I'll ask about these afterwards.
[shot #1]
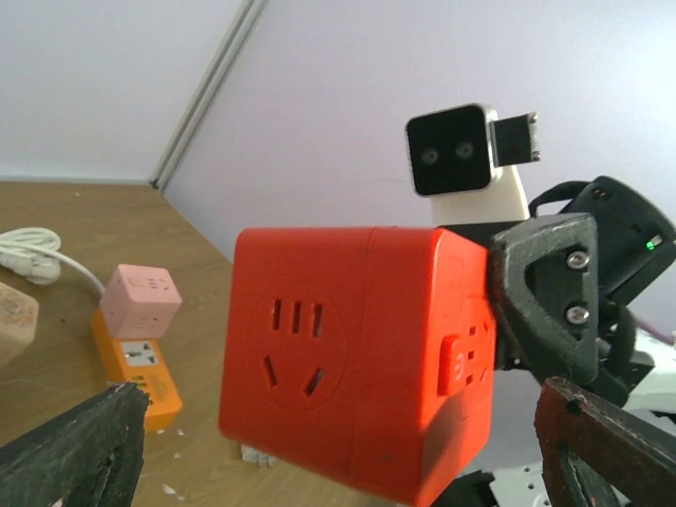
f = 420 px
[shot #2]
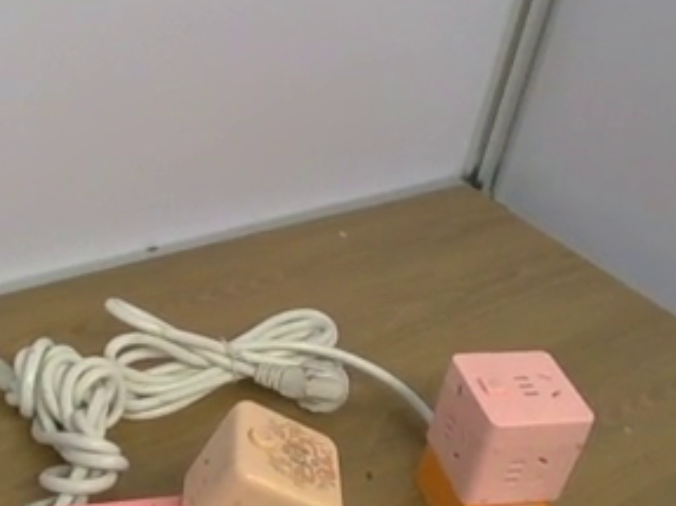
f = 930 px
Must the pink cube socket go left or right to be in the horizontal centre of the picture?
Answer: left
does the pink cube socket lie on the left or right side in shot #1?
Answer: left
